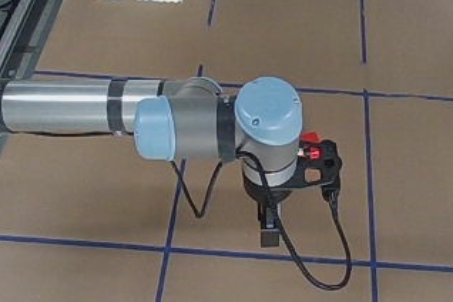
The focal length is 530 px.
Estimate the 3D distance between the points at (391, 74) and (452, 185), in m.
0.31
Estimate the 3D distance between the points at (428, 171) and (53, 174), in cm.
79.8
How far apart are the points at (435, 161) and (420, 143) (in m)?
0.05
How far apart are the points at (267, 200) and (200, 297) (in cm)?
35.6
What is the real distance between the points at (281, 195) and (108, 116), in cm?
26.1
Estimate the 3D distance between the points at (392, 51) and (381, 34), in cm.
6.5
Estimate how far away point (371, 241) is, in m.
1.03
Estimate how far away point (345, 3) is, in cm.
140.8
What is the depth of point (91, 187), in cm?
110.3
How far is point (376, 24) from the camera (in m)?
1.37
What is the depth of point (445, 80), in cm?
126.5
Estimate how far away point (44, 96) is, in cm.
72.1
